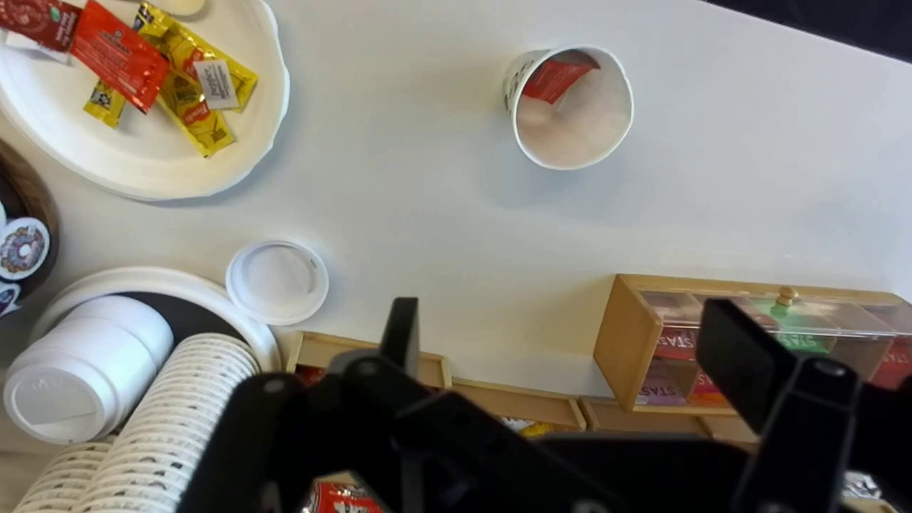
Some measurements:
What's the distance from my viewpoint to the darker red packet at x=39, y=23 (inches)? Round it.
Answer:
15 in
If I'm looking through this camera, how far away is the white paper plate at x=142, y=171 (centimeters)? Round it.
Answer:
45 cm
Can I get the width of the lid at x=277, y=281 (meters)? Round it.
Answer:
0.09 m
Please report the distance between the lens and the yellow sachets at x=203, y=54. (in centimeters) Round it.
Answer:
41 cm
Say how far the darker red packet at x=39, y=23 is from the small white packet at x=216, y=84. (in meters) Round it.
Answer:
0.12 m
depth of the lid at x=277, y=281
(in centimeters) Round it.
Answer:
51 cm
